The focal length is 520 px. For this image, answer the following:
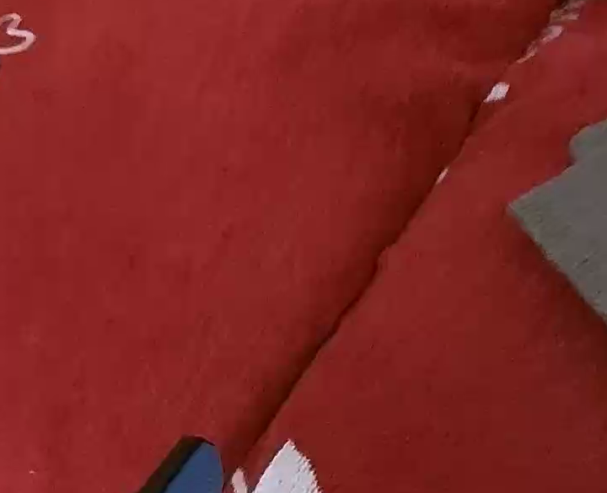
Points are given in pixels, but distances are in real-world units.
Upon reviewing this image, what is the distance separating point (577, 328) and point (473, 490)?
0.070 m

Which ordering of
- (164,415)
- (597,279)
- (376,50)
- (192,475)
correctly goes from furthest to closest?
1. (376,50)
2. (164,415)
3. (597,279)
4. (192,475)

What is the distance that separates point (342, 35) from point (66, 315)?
17.9 cm

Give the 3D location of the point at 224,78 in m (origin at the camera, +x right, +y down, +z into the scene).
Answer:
(-0.040, -0.078, 0.237)

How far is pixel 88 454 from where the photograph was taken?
18.7 cm

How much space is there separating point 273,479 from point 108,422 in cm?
7.0

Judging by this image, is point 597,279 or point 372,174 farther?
point 372,174

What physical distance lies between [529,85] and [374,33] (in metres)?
0.081

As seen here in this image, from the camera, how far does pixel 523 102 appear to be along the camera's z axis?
230 mm

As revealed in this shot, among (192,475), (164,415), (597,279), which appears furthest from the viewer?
(164,415)

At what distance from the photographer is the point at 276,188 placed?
219 millimetres

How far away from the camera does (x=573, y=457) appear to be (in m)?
0.148

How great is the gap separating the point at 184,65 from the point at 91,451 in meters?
0.176

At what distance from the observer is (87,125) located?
0.778 ft

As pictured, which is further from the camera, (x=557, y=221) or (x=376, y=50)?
(x=376, y=50)

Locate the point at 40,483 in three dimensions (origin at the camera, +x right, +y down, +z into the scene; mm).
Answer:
(-117, 93, 184)

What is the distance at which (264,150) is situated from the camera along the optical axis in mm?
224

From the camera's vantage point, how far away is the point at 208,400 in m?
0.193

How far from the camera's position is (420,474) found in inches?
6.35

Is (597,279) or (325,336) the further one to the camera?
(325,336)

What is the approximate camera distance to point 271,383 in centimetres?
19.7

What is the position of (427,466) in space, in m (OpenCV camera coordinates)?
(0.040, 0.074, 0.162)

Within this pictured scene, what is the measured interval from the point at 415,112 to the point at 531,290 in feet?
0.332
